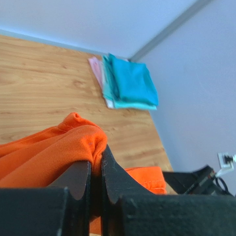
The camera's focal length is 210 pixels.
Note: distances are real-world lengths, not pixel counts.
- For the log: distance between the spot at (2, 97) and the spot at (71, 165)?
- 52.0 centimeters
- Could you estimate how far the spot at (2, 97) is from the camera?
- 53.0 centimeters
- Looking at this photo, what's the depth of the spot at (152, 31)?
- 95.2 centimeters
- How far away does the spot at (178, 74) sit from the point where this was shot?
- 96.7 centimeters
